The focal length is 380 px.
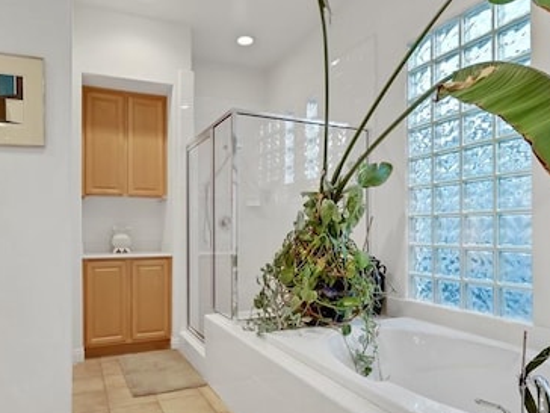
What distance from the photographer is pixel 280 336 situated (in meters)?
1.88

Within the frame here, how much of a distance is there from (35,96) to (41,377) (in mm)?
1364

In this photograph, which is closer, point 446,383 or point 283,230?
point 446,383

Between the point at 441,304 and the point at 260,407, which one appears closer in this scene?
the point at 260,407

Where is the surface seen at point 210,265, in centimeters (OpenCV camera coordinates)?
(-51, 46, 289)

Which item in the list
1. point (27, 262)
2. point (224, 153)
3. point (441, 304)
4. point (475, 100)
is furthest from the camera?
point (224, 153)

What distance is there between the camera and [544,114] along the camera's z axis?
106cm

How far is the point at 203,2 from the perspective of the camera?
9.84ft

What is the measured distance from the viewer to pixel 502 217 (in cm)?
203

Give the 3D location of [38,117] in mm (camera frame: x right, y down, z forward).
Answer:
(-1144, -426, 1757)

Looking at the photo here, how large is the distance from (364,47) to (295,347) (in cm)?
216

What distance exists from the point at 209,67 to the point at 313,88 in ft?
3.91

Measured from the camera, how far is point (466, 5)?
87.2 inches

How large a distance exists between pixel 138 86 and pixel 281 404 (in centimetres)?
277

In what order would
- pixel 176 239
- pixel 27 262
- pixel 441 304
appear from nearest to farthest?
pixel 27 262 < pixel 441 304 < pixel 176 239

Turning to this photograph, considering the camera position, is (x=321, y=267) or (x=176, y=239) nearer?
(x=321, y=267)

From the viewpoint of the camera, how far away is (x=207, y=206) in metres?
2.99

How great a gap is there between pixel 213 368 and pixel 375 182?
4.95ft

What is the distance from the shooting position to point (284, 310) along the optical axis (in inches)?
82.7

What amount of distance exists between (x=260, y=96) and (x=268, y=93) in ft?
0.29

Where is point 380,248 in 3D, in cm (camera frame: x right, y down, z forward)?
(70, 30, 272)

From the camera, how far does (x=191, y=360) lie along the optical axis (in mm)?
2841

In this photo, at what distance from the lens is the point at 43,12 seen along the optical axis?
1814 millimetres
